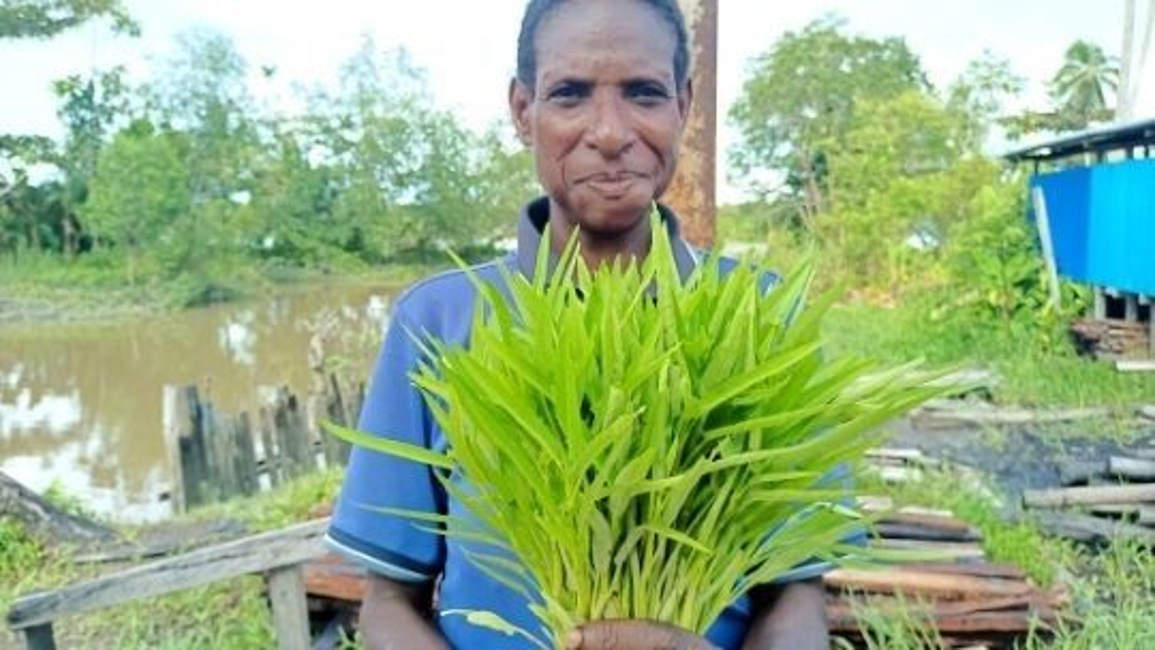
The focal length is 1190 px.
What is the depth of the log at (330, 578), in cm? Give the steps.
Edge pixels: (304, 578), (363, 578)
Actual size ≈ 19.0 cm
Size in pixels = 363 − 304 = 59 px
Depth = focal length × actual size ÷ size in pixels = 1190 × 19.0 ÷ 59 = 383.2 cm
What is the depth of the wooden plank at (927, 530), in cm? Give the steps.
Edge pixels: (873, 528), (976, 533)
Actual size ≈ 37.5 cm
Size in pixels = √((976 − 873)² + (533 − 528)²) = 103 px
Depth = focal length × actual size ÷ size in pixels = 1190 × 37.5 ÷ 103 = 433.3 cm
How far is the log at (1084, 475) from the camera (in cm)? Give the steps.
Edge pixels: (1060, 474), (1109, 472)
Actual size ≈ 25.7 cm
Size in pixels = √((1109 − 1060)² + (474 − 472)²) = 49 px
Depth = focal length × actual size ÷ size in pixels = 1190 × 25.7 ÷ 49 = 624.1 cm
